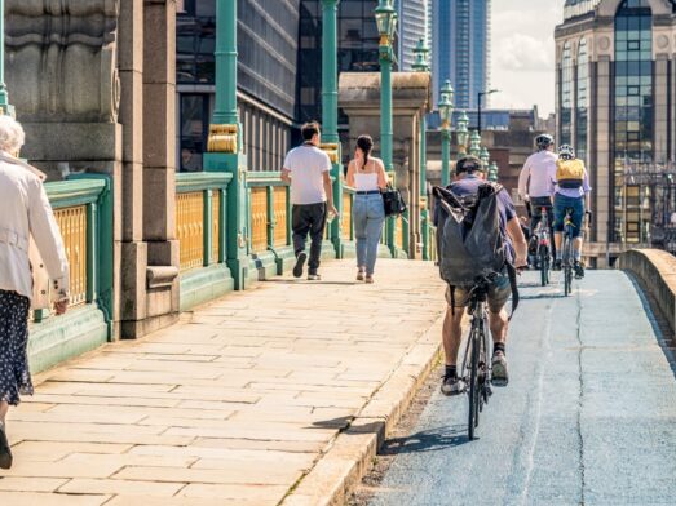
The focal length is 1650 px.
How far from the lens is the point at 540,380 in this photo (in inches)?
495

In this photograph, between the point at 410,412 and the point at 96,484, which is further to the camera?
the point at 410,412

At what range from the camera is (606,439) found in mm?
9788

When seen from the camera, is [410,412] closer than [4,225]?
No

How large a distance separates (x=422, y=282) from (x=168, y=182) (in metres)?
7.11

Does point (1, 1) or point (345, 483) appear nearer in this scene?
point (345, 483)

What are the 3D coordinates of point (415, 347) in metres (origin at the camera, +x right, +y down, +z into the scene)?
(0.62, 0.75, 13.07)

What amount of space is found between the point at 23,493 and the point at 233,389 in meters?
3.51

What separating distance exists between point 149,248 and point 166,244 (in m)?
0.15

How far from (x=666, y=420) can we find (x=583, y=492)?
8.15ft

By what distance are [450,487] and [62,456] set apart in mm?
1946

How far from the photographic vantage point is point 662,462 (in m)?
9.01

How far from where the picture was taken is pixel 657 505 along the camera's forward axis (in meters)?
7.89

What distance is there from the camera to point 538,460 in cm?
913

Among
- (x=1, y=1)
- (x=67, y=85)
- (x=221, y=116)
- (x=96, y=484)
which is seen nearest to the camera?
(x=96, y=484)

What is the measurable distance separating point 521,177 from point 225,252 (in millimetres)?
4651

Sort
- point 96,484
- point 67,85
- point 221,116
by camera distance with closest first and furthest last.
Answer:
point 96,484
point 67,85
point 221,116

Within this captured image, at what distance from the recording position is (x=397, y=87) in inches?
1515

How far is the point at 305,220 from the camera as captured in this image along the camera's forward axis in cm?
1956

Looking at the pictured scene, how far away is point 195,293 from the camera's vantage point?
51.9 ft

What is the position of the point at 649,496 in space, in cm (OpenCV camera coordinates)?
(154, 121, 811)

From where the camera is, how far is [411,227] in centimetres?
4105

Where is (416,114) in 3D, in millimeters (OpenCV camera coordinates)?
(1876, -3308, 39206)
